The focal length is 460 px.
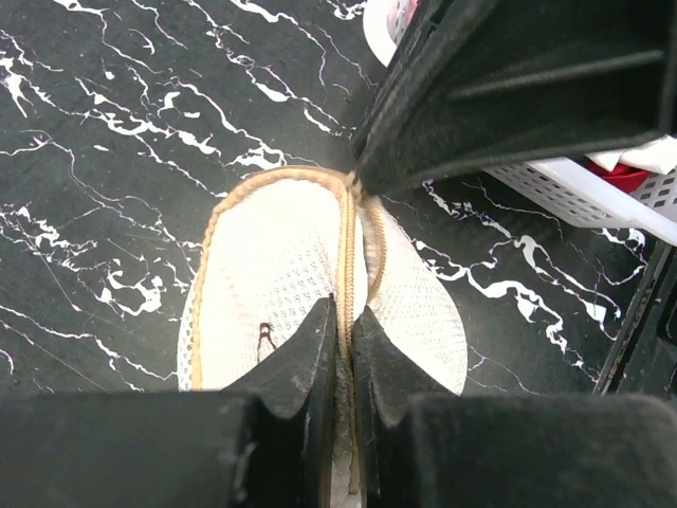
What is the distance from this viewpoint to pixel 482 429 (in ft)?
0.103

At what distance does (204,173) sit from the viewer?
0.341 meters

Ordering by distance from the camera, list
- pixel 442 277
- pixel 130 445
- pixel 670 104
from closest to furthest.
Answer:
pixel 130 445 < pixel 670 104 < pixel 442 277

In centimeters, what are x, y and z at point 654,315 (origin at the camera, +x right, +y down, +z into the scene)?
(26.2, 5.1, 36.7)

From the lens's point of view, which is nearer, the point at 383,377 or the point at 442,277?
the point at 383,377

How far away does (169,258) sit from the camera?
323 mm

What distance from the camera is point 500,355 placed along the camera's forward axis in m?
0.342

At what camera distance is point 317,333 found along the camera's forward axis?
11.3 cm

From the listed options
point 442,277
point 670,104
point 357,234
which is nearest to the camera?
point 670,104

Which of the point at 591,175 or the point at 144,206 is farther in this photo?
the point at 144,206

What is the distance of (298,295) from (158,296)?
203 mm

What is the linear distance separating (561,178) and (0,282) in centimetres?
36.1

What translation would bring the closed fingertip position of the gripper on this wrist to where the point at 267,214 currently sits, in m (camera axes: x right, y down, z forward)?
(-0.029, -0.035, 0.024)

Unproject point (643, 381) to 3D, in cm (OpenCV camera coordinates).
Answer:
(24.5, 10.2, 35.5)

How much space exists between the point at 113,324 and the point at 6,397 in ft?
0.246

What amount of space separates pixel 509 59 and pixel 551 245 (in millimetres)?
294

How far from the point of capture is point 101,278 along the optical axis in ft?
1.029

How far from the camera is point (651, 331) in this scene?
0.365m

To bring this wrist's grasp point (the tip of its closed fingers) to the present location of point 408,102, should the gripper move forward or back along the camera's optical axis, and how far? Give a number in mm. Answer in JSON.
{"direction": "back", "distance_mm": 31}

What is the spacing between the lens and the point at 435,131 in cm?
12.4

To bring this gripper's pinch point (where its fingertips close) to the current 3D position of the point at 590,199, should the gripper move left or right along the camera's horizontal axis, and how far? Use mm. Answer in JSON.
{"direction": "right", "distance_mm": 150}

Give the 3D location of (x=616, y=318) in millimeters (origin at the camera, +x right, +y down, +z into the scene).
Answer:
(227, 52, 363)

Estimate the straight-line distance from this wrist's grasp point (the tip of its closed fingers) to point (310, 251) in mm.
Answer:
24

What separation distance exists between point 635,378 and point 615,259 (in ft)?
0.318

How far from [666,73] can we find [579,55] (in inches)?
0.76

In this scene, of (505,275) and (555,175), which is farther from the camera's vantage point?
(505,275)

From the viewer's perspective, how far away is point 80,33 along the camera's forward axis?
0.352 meters
